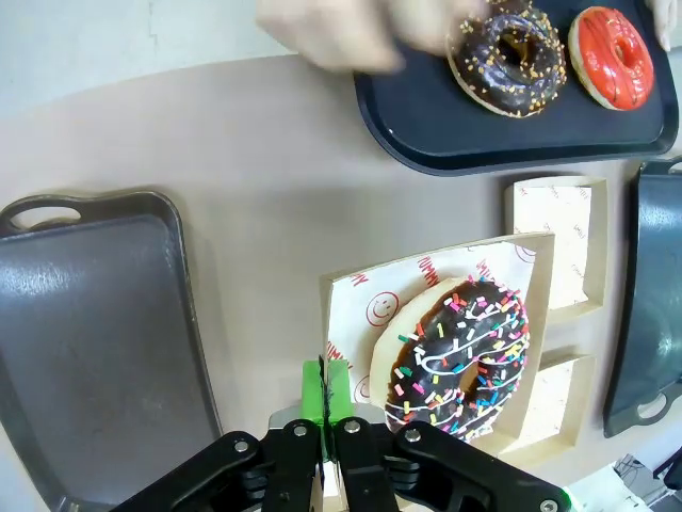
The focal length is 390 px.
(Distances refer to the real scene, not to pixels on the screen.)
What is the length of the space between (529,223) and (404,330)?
0.285 metres

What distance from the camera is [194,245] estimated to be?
0.324 meters

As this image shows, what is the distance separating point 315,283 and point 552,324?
0.891 feet

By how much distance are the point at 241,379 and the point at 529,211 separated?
335 millimetres

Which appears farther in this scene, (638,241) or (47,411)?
(638,241)

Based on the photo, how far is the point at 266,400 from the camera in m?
0.361

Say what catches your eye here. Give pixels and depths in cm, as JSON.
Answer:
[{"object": "sprinkled donut", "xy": [458, 356], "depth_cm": 15.3}]

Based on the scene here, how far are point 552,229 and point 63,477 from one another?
64.8 cm

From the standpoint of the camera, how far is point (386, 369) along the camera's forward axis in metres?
0.158

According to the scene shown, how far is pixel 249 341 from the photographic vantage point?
0.347 metres

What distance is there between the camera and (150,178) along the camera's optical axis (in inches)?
12.06

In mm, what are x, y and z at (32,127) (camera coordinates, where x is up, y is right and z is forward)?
(132, -292, 276)

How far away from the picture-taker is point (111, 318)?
0.319 m

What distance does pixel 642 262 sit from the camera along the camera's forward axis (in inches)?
14.77

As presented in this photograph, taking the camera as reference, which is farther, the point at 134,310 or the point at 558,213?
the point at 558,213

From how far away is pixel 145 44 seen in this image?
0.957 ft

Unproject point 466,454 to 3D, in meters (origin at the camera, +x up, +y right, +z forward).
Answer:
(-0.047, 0.033, 0.083)

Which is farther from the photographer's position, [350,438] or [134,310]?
[134,310]
